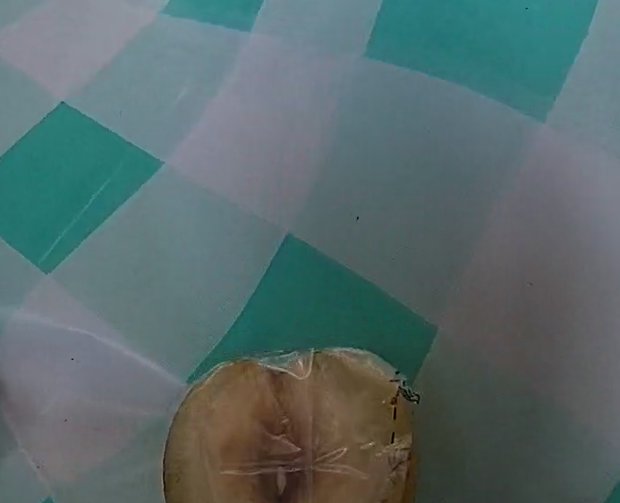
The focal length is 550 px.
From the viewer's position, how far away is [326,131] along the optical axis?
0.165 m

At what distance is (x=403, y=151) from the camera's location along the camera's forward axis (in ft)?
0.489

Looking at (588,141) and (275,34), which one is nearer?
(588,141)

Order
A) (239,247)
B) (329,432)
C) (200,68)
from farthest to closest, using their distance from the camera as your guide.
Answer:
(200,68)
(239,247)
(329,432)

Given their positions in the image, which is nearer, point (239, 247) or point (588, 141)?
point (588, 141)

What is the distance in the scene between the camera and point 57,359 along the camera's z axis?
161 mm

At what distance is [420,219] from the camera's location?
0.473ft

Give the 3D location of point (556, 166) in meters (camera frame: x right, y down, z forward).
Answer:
(0.059, -0.023, 0.124)

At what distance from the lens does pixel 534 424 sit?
119mm

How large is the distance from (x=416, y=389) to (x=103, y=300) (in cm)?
9.8

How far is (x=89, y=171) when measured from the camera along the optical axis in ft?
0.608

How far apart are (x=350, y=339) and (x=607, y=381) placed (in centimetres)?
6.8

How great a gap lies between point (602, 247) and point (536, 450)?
5.1cm

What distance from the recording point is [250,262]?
0.556 feet

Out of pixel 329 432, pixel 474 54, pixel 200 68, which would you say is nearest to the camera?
pixel 329 432

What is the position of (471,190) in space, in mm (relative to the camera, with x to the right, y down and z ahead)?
(40, -17, 136)

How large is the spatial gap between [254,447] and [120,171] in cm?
11.4

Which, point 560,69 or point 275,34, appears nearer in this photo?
point 560,69

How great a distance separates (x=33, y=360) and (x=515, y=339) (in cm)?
14.5

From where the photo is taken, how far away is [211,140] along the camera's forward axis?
18.8 centimetres

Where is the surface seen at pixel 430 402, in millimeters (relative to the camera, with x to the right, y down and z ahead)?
(30, 37, 132)

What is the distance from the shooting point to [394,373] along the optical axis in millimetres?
119

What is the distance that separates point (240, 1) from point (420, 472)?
177 mm
